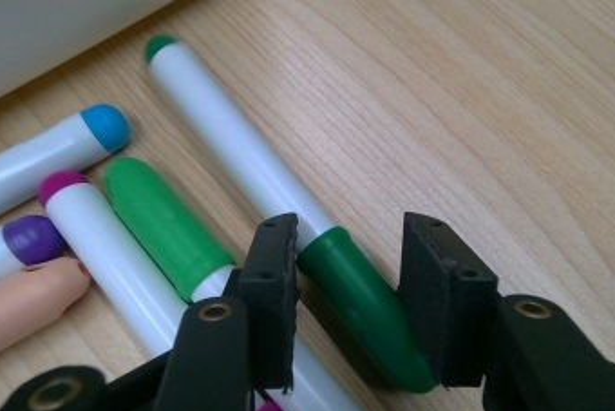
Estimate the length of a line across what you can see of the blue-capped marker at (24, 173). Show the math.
True span ≈ 1.5 cm
Opposite edges: (10, 147), (34, 192)
Span in pixels = sqrt((34 - 10)^2 + (192 - 147)^2) = 51 px
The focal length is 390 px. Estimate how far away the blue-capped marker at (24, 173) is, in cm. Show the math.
Depth = focal length * true span / span in pixels = 390 * 1.5 / 51 = 11.5 cm
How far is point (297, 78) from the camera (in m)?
0.139
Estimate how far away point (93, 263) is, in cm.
10.5
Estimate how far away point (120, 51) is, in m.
0.142
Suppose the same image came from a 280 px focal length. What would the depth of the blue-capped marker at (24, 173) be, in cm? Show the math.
Depth = focal length * true span / span in pixels = 280 * 1.5 / 51 = 8.2 cm
